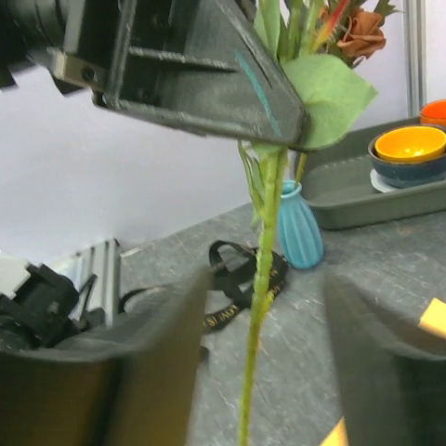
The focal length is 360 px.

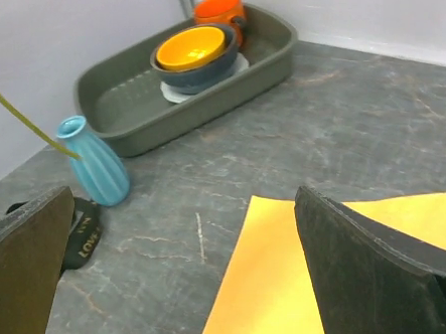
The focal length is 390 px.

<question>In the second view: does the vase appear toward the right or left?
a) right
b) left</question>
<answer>b</answer>
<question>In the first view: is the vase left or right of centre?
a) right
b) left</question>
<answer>a</answer>
